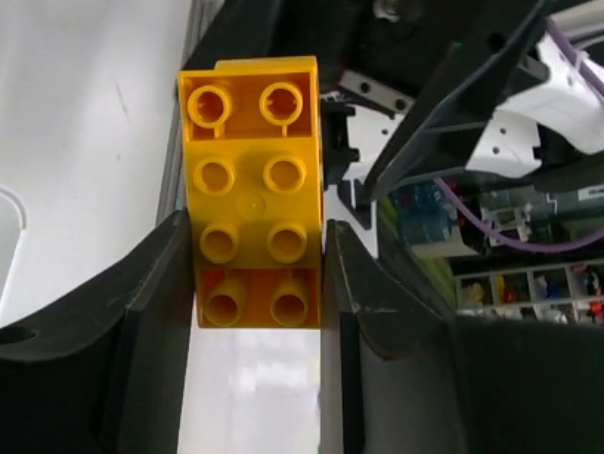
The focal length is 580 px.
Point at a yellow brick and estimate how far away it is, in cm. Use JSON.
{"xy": [248, 110], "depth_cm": 13.2}
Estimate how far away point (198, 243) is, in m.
0.136
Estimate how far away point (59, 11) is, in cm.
46.3
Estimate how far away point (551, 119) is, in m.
0.472
